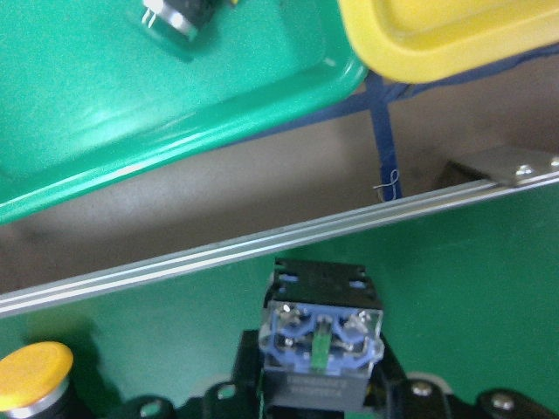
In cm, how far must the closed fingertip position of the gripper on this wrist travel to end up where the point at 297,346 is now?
4.0

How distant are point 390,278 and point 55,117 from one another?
0.20 metres

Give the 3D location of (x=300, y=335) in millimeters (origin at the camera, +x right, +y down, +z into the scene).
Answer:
(6, 38, 123)

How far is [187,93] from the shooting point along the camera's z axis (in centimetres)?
22.7

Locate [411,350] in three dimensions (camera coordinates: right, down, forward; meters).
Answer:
(0.062, 0.067, 0.193)

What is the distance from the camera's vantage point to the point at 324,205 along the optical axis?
0.24 m

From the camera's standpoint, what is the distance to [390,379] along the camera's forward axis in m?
0.12

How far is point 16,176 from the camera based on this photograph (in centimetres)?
24.5

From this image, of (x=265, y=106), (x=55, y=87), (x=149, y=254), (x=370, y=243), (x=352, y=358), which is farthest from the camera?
(x=149, y=254)

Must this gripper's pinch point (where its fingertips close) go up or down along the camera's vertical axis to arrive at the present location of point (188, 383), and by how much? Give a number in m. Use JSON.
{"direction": "down", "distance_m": 0.031}

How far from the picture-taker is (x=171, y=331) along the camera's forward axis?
0.645 ft

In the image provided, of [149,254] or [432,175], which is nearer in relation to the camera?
[432,175]

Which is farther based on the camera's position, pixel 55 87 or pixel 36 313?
pixel 55 87

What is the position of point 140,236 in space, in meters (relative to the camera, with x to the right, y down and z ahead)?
(-0.089, 0.017, 0.257)

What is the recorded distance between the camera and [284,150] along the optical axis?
0.24 metres

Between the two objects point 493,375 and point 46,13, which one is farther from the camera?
point 46,13

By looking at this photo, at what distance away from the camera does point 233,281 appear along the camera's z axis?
187 millimetres

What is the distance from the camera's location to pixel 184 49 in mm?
212

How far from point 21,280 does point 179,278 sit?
152 millimetres

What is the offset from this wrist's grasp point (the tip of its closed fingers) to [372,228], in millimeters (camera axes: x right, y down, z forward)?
(28, -50, 16)

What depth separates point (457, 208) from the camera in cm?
17.1

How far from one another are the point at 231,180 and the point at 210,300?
0.08 m

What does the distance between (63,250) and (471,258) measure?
239mm

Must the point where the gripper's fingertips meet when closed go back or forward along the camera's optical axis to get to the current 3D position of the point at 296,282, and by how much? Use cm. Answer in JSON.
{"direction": "back", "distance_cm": 2.5}

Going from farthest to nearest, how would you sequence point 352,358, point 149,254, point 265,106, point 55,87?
point 149,254
point 55,87
point 265,106
point 352,358

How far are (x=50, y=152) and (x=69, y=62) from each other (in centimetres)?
5.4
